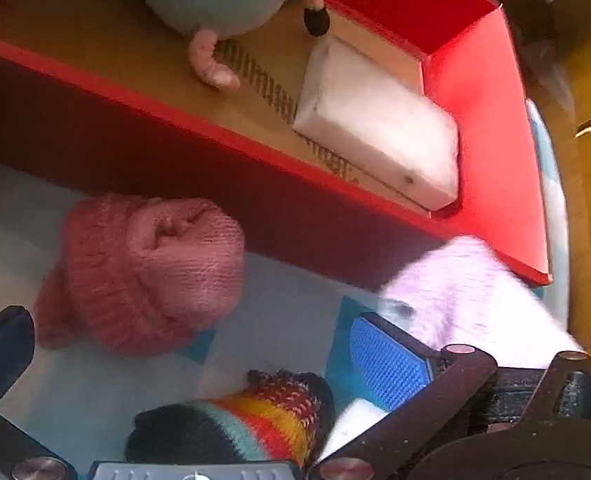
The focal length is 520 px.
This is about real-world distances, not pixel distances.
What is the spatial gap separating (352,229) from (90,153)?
0.10 meters

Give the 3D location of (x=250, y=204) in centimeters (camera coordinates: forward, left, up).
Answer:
(17.8, 1.5, 1.2)

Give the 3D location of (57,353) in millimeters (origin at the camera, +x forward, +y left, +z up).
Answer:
(166, 81, -41)

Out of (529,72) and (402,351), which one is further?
(529,72)

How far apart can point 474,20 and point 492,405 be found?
29.0 cm

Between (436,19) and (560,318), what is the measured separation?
226 mm

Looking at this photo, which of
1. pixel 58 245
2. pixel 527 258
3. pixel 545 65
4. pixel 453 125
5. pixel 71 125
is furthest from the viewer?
pixel 545 65

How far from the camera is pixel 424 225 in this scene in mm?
183

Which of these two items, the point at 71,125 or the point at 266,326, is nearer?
the point at 71,125

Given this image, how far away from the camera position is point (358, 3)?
30.2cm

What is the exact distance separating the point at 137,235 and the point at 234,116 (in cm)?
10.7

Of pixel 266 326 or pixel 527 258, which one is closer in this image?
pixel 266 326

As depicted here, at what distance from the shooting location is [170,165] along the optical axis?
159 mm

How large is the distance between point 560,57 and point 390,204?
3.445 ft

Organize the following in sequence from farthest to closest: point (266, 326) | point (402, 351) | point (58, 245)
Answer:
1. point (266, 326)
2. point (58, 245)
3. point (402, 351)

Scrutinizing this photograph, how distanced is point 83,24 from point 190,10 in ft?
0.16

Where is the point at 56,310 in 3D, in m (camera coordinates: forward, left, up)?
(0.158, 0.078, -0.025)

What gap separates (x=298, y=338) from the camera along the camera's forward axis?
224 mm

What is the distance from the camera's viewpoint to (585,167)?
0.83 m

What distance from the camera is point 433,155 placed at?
0.28 meters

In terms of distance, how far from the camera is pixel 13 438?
0.210 feet

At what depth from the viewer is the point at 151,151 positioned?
151 millimetres

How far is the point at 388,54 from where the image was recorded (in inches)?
12.44
